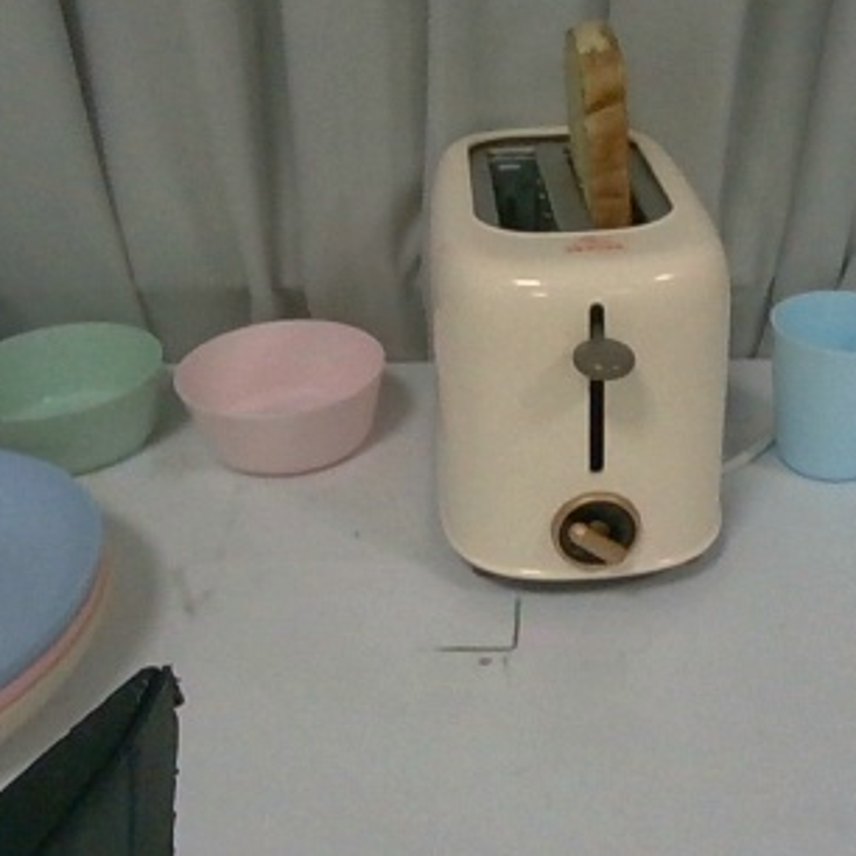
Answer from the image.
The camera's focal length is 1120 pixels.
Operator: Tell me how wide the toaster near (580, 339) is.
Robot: 12.4 cm
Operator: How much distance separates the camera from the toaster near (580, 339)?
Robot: 44.6 cm
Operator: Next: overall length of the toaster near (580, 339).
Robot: 18.6 cm
